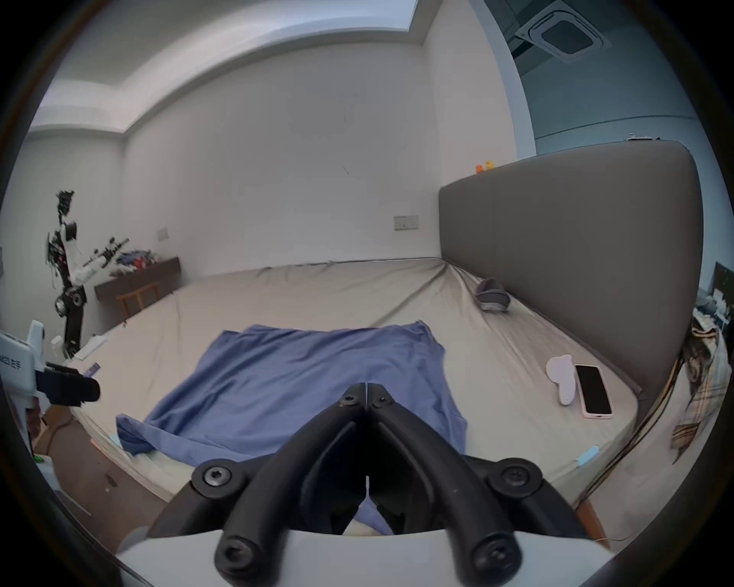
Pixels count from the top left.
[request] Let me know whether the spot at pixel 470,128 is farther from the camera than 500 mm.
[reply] yes
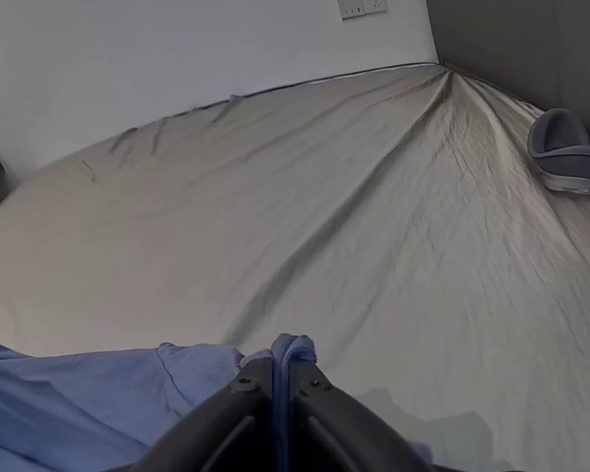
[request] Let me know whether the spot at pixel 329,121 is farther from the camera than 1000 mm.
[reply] no
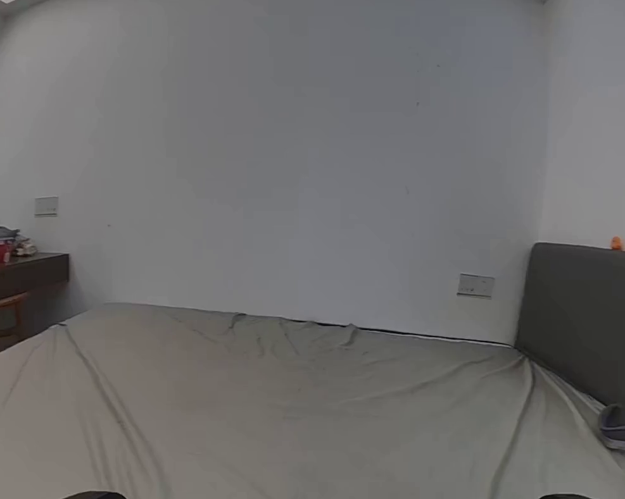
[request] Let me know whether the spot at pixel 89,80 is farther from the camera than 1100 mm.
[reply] yes
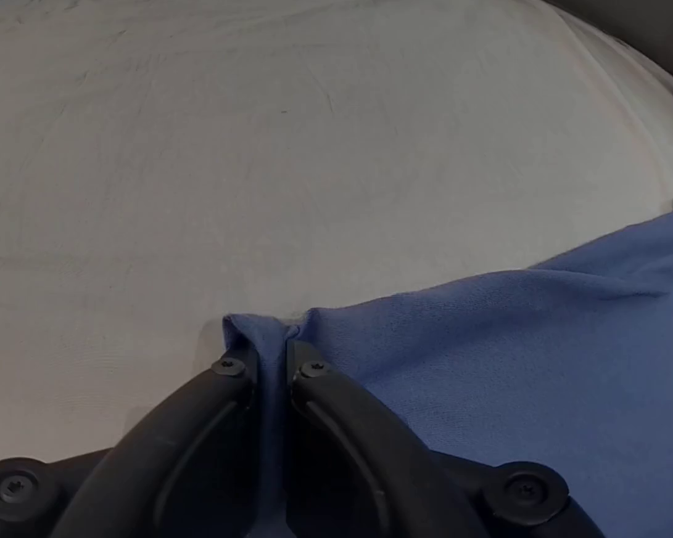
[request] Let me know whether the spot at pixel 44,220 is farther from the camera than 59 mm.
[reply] yes
